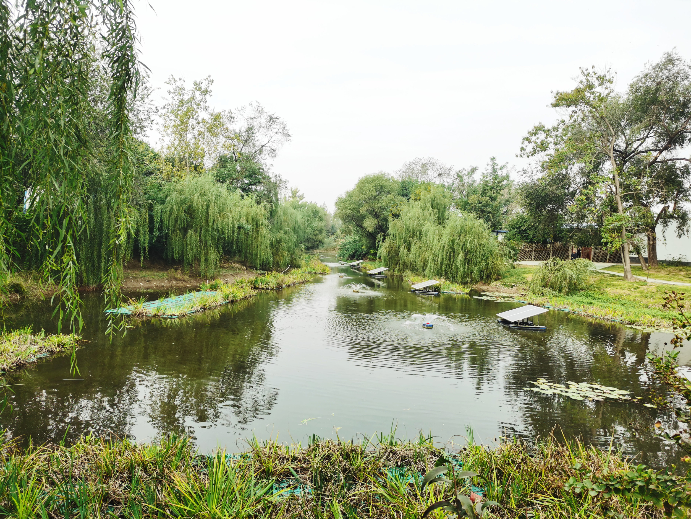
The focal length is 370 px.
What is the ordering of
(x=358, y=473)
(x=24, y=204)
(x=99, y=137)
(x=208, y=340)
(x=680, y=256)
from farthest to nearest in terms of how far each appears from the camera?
(x=680, y=256) > (x=99, y=137) > (x=208, y=340) > (x=358, y=473) > (x=24, y=204)

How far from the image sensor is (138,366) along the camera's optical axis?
6480 millimetres

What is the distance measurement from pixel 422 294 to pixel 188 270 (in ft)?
36.4

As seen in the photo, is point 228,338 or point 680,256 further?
point 680,256

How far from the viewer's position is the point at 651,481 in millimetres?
1754

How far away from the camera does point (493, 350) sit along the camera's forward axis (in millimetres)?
8562

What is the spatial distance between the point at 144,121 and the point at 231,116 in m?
5.53

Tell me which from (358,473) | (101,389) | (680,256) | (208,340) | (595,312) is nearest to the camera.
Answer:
(358,473)

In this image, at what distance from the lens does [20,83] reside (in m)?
2.01

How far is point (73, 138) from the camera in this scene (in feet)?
6.89

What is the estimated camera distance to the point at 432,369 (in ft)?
23.4

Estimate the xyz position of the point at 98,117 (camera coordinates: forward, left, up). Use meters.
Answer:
(9.57, 6.44, 3.69)

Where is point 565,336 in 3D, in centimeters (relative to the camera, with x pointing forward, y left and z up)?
(1003, -600, -209)

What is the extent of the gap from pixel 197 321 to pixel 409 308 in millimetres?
7377

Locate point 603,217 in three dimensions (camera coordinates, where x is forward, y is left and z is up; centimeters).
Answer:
(1888, -1327, 216)

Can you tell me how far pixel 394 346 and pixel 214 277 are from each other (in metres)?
11.9

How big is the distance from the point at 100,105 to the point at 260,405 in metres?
11.6

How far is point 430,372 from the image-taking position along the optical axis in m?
6.94

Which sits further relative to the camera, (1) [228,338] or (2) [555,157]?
(2) [555,157]

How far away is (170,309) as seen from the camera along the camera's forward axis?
10.8 meters

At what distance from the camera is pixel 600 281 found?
57.4 feet

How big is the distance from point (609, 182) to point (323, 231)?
38307 mm
